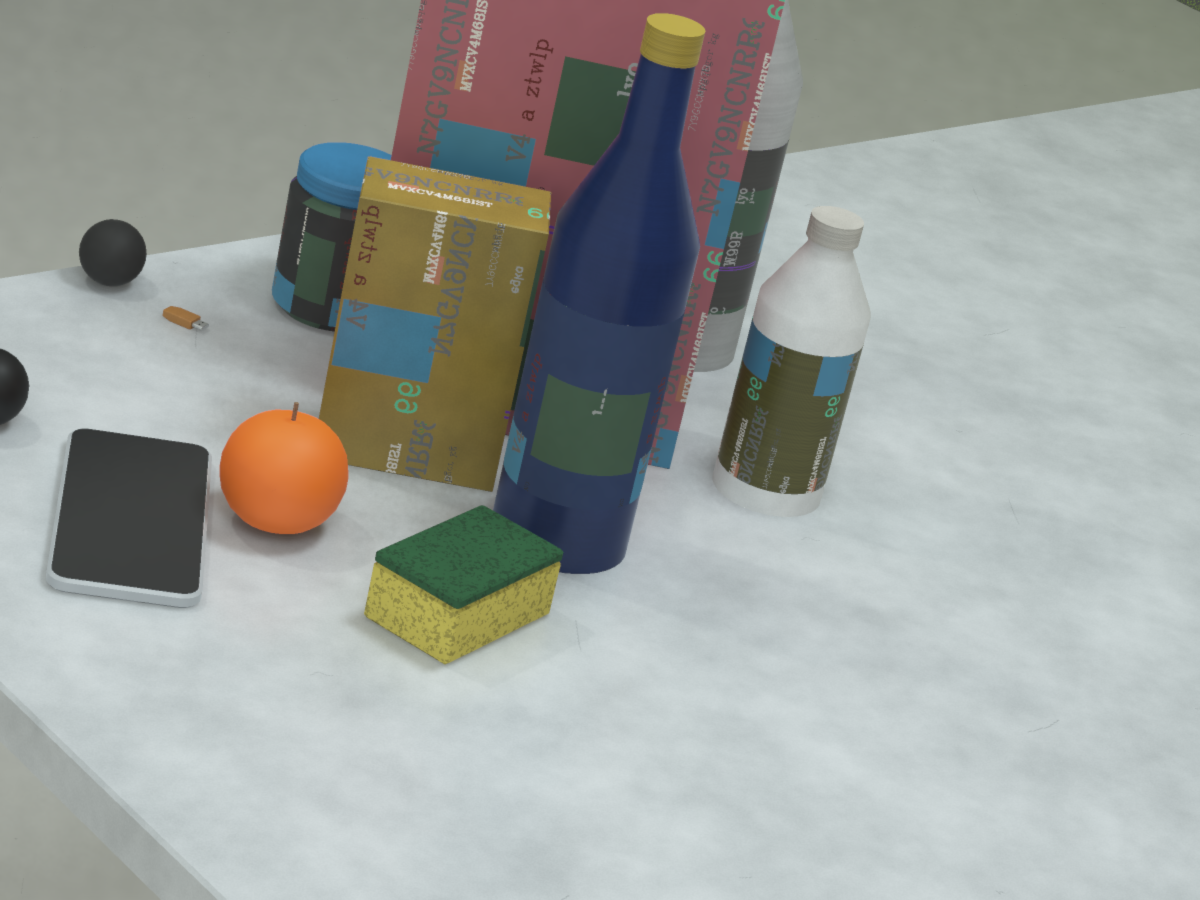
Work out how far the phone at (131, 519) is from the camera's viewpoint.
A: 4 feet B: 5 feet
B: 5 feet
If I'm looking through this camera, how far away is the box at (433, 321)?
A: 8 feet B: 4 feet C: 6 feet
C: 6 feet
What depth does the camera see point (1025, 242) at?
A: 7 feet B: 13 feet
A: 7 feet
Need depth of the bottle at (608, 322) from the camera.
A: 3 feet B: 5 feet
B: 5 feet
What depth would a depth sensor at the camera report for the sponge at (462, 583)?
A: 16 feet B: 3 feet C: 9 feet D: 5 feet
D: 5 feet
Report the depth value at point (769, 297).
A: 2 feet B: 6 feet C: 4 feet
B: 6 feet
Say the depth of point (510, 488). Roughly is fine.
5 feet.
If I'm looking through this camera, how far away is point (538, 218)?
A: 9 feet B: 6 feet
B: 6 feet
